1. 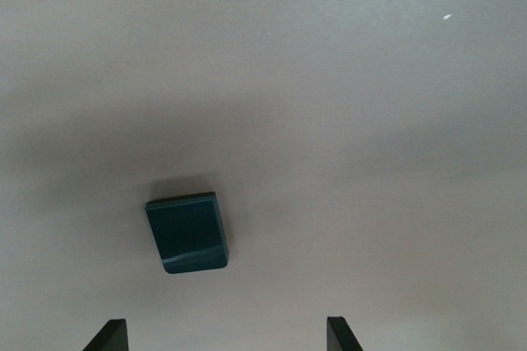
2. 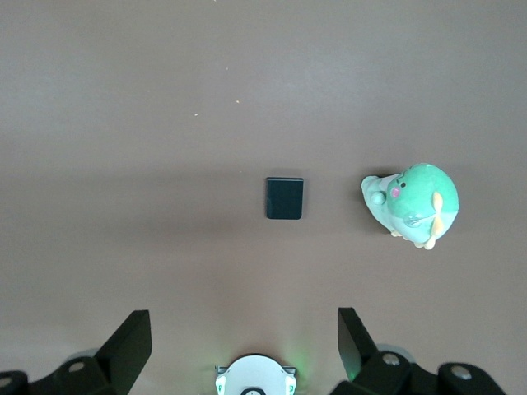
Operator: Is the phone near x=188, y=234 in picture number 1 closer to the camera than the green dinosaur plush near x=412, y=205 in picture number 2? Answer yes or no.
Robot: yes
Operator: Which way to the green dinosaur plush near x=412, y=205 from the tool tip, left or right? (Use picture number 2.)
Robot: right
